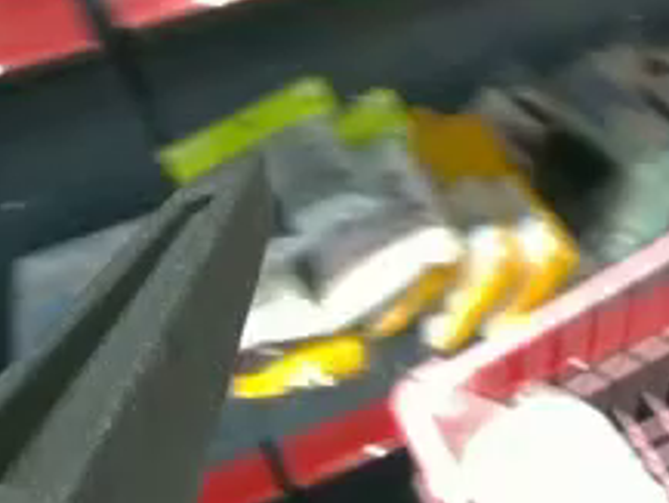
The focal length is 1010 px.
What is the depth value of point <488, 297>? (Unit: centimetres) 82.4
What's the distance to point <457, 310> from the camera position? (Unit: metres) 0.831
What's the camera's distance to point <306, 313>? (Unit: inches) 33.6
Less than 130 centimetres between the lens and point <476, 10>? yep
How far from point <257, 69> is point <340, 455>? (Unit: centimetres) 35.6
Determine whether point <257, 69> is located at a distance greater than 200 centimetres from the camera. nope
